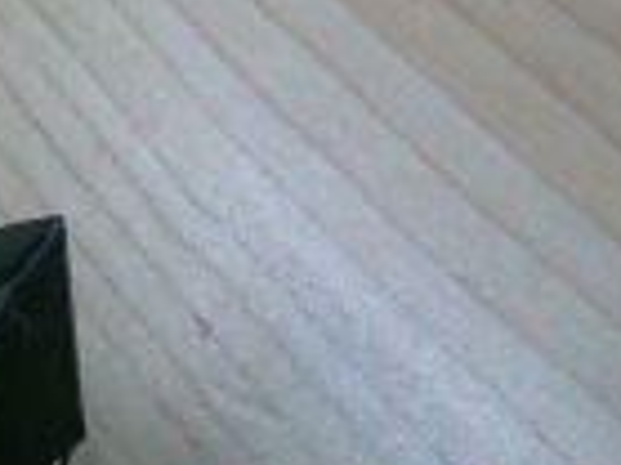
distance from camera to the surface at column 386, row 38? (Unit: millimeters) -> approximately 136 millimeters
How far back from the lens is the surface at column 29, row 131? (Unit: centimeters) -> approximately 13.7 centimeters
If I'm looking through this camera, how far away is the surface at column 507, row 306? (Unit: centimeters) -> approximately 11.7 centimeters
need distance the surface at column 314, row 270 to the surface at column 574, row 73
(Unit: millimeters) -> approximately 45 millimeters
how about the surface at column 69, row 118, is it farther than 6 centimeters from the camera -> yep
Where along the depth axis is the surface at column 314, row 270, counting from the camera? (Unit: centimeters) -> approximately 12.2 centimeters
